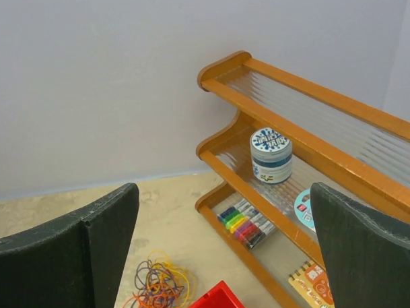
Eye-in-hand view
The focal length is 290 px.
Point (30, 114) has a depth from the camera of 65.7 centimeters.
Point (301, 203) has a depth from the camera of 42.7 centimeters.
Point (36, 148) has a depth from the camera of 72.5 centimeters.
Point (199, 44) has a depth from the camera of 53.8 centimeters.
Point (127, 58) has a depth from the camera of 56.1 centimeters.
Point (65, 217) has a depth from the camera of 10.2 centimeters.
